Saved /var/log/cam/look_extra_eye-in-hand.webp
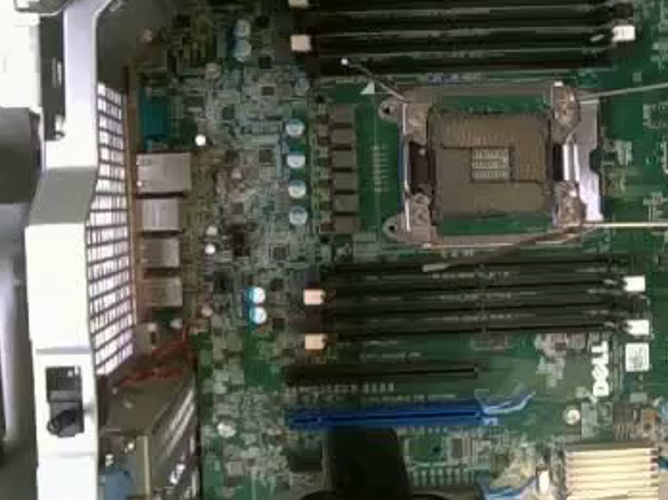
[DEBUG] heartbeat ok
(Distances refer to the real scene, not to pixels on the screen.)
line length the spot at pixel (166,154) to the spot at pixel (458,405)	18 cm
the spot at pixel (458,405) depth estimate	36 cm
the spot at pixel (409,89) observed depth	35 cm
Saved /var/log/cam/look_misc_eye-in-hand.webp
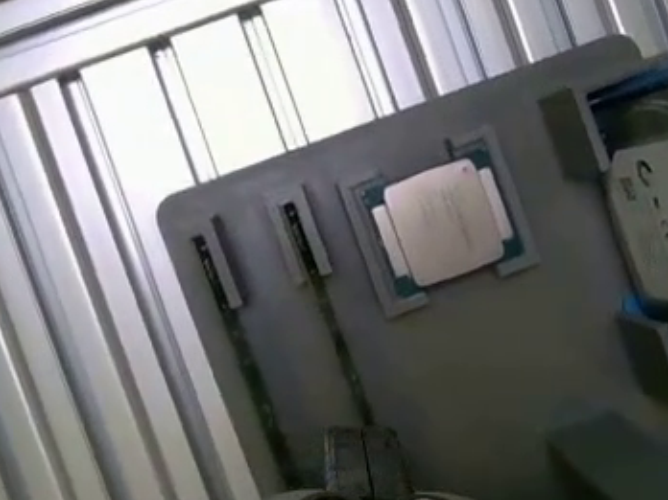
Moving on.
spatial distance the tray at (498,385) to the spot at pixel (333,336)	7 cm
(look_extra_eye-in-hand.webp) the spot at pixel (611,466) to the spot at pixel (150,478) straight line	22 cm
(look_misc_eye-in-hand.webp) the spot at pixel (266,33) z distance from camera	31 cm
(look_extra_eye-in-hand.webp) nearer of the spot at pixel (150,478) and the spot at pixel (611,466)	The spot at pixel (150,478)
